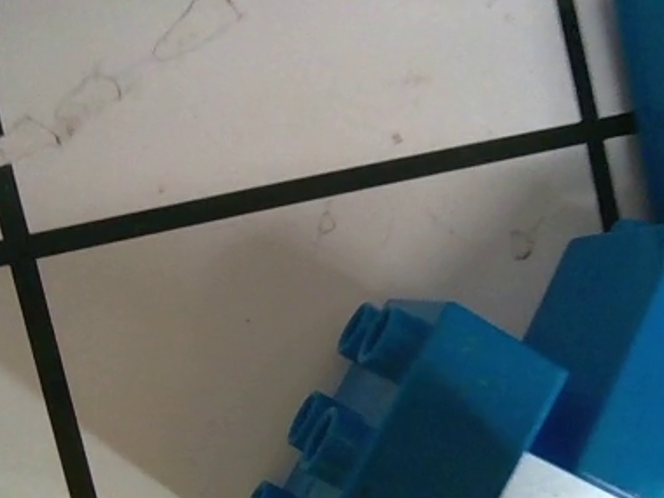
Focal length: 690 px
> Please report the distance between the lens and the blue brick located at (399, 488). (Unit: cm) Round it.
8 centimetres
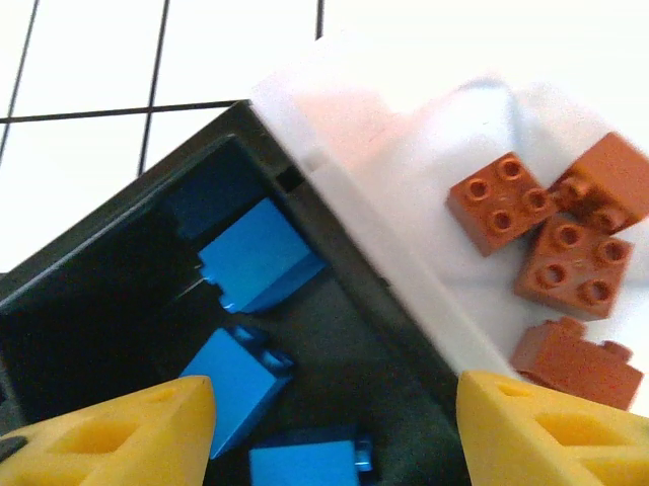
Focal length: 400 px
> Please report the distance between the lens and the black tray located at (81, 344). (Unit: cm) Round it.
15 centimetres
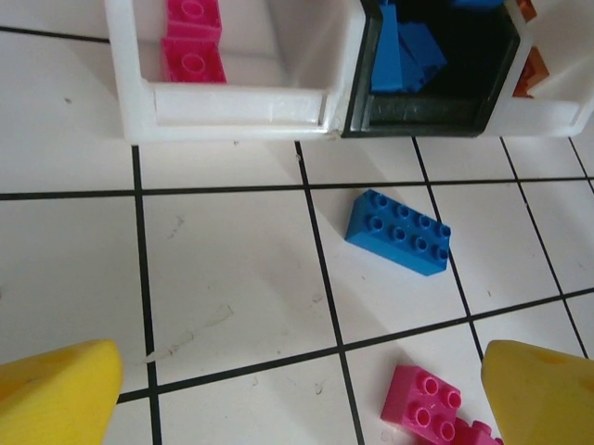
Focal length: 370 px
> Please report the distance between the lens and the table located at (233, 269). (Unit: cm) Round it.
20 centimetres
